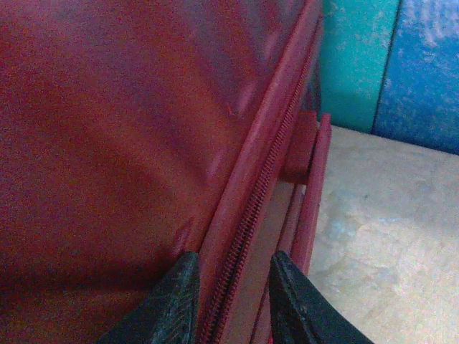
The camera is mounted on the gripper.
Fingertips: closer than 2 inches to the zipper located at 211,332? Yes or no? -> yes
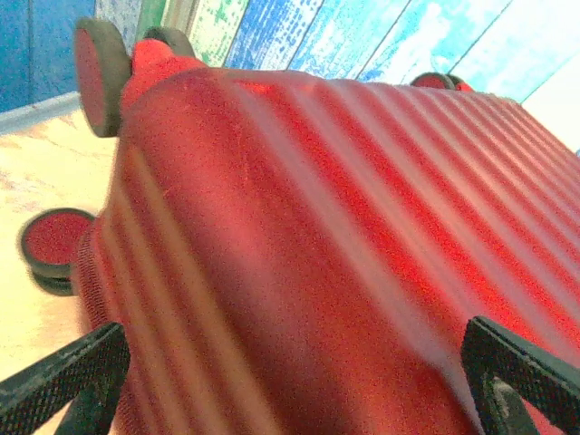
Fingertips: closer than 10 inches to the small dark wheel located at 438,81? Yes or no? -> no
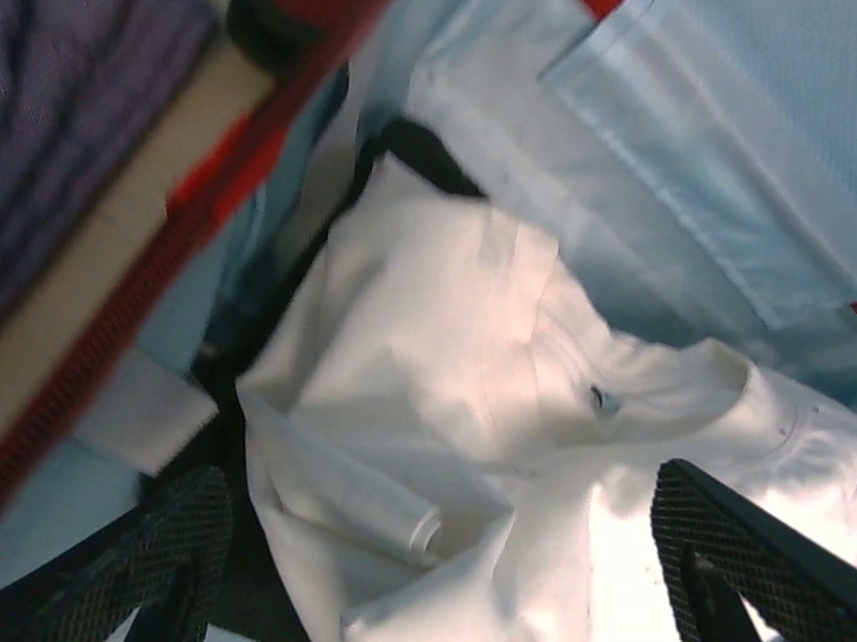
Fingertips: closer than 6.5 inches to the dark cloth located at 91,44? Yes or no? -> no
